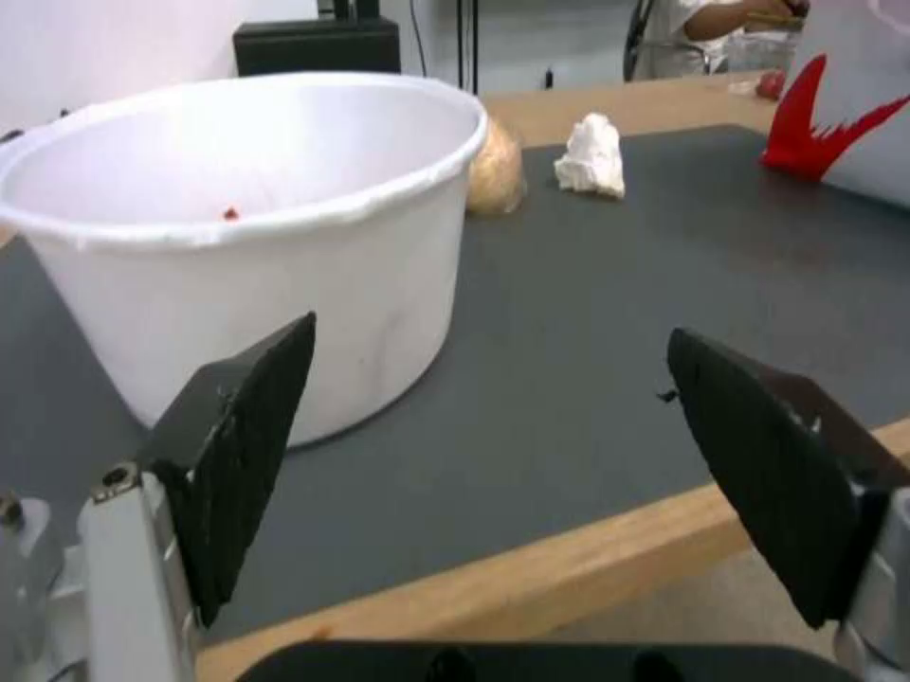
To grasp the white tissue, what opening width is needed? No need to be exact. Use a full sentence.
Answer:
The white tissue is roughly 56 mm across.
Which of the white bowl and the white tissue is at the greater distance from the camera? Use a full sentence.
Answer:
In terms of distance to the camera, between the white bowl and the white tissue the larger belongs to the white tissue.
